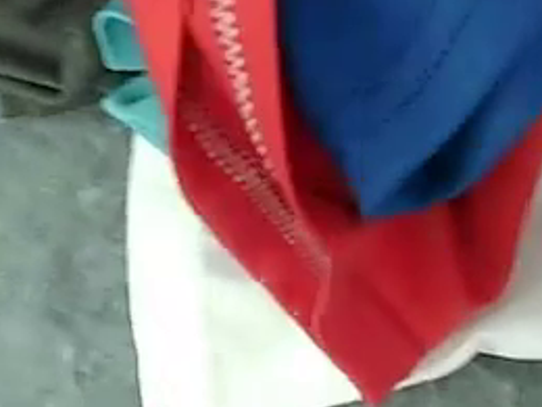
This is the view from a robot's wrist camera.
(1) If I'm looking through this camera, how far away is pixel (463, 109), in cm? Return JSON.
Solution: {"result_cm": 16.0}
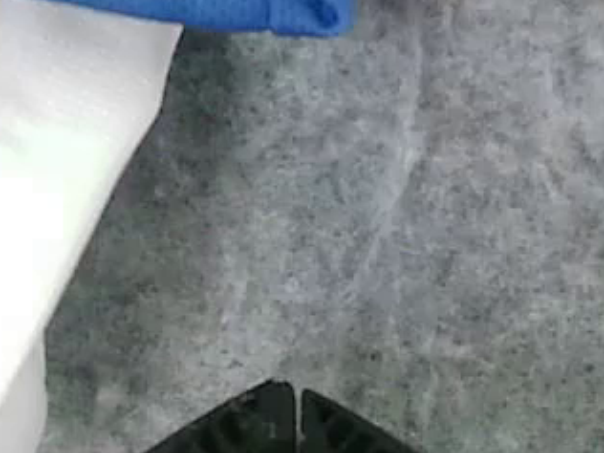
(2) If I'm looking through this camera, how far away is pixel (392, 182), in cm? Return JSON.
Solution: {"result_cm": 14.0}
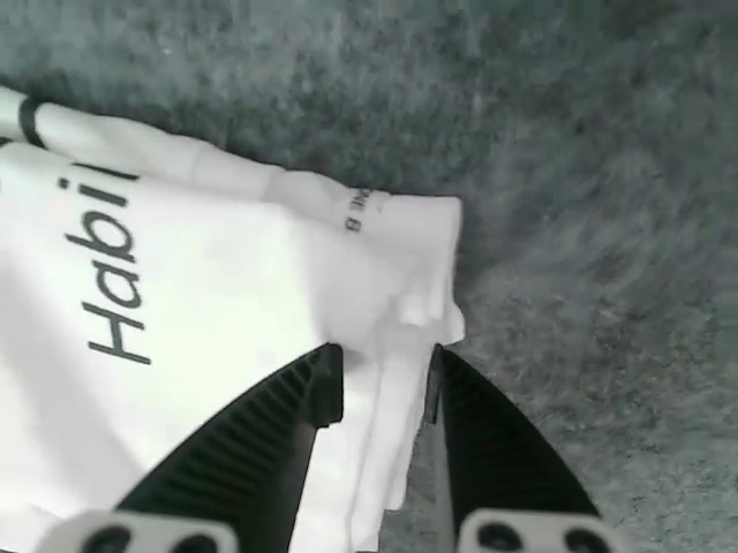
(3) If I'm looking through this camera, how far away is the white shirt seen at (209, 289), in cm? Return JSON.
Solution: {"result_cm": 12.8}
